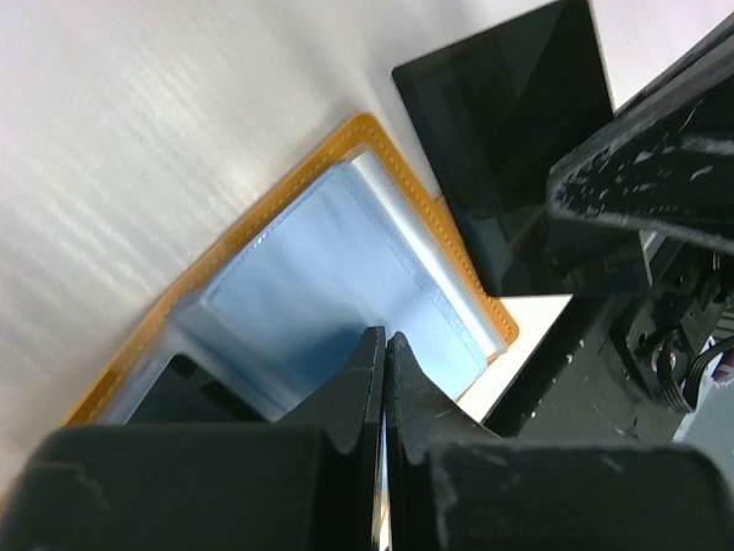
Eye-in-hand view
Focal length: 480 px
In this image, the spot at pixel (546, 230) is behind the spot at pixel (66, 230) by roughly 2.8 centimeters.
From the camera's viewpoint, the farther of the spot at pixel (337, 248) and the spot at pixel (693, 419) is the spot at pixel (693, 419).
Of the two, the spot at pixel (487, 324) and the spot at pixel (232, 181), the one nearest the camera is the spot at pixel (232, 181).
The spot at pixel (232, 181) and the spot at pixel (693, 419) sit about 30.9 centimeters from each other.
